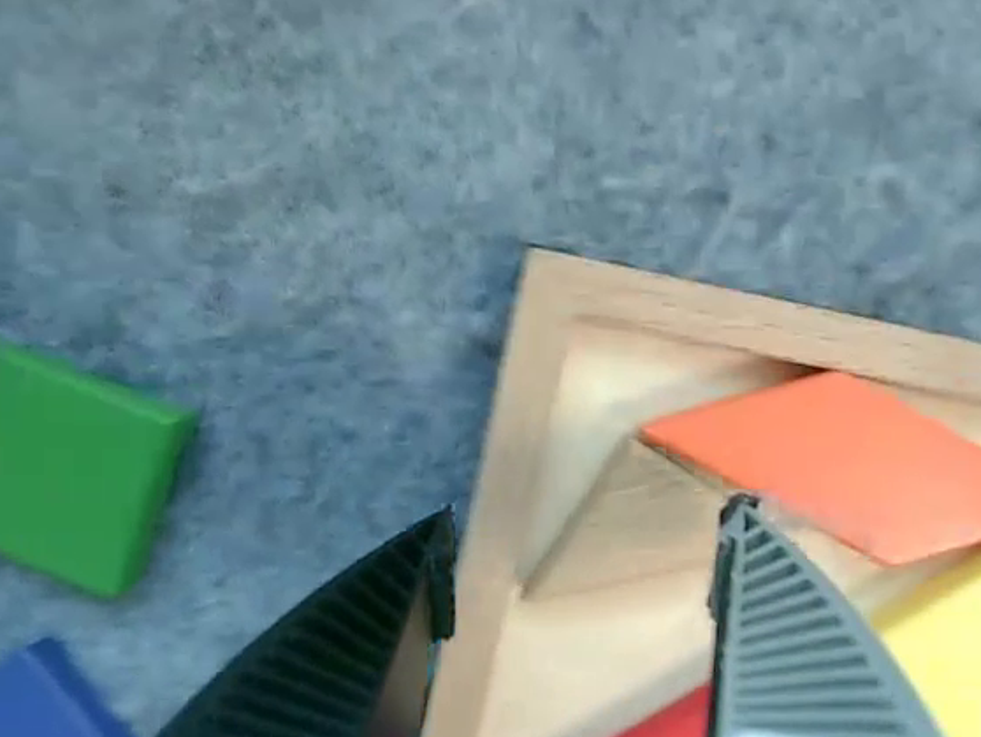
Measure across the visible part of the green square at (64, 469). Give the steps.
Physical size ≈ 3.6 cm
Opposite edges: (28, 566), (100, 377)
Apparent size = √((100 - 28)² + (566 - 377)²) = 202 px
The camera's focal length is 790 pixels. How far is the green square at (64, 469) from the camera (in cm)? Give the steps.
Depth = focal length · physical size / apparent size = 790 · 3.6 / 202 = 14.1 cm
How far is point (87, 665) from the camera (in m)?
0.151
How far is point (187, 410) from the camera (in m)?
0.143
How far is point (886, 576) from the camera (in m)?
0.142
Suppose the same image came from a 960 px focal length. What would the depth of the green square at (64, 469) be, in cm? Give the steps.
Depth = focal length · physical size / apparent size = 960 · 3.6 / 202 = 17.1 cm
